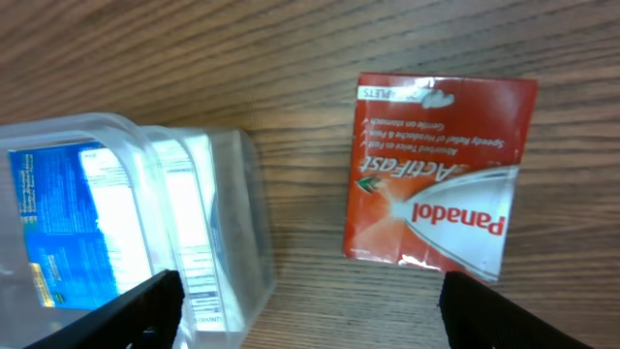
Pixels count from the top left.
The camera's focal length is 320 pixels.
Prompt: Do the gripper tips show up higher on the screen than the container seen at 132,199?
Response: No.

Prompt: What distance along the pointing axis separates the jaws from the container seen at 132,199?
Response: 2.6 in.

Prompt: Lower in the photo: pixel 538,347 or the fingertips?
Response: Pixel 538,347.

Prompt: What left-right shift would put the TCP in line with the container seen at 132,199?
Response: Left 3.5 in.

